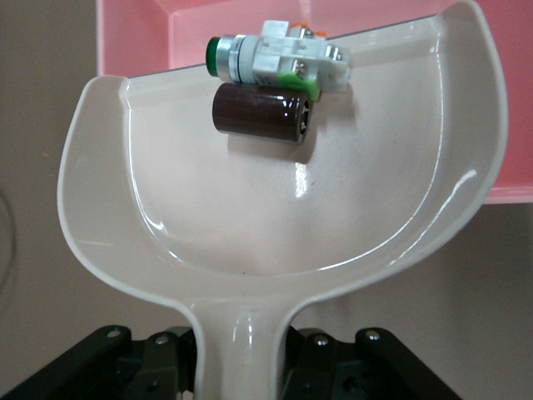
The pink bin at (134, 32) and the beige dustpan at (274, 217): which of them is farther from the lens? The pink bin is the farther one.
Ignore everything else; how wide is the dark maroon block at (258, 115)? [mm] Around 23 millimetres, I'd say.
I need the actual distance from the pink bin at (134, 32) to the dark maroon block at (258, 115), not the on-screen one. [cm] Looks like 23.4 centimetres.
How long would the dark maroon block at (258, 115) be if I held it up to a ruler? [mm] I'd say 49 millimetres.
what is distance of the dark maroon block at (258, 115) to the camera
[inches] The depth is 6.0 inches.
